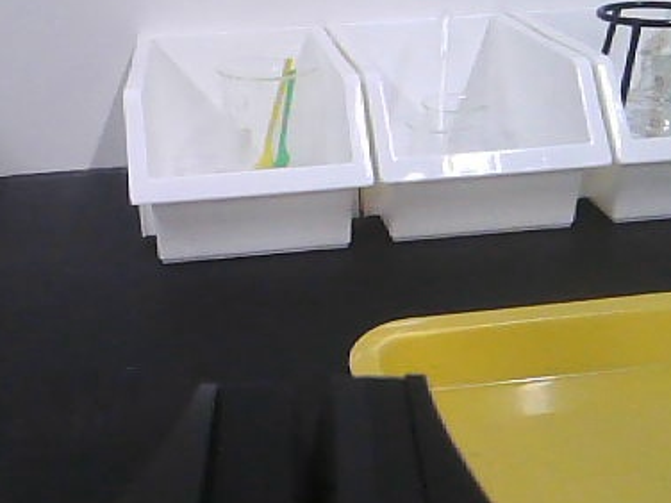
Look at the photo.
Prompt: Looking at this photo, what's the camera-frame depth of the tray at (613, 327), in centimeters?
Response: 45 centimeters.

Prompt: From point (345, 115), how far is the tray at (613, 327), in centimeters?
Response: 22 centimeters.

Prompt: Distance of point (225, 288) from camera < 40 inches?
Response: Yes.

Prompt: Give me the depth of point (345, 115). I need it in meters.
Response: 0.57 meters.

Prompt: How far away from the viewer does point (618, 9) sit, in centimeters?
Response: 69 centimeters.

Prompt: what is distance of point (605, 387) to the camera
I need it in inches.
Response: 17 inches.

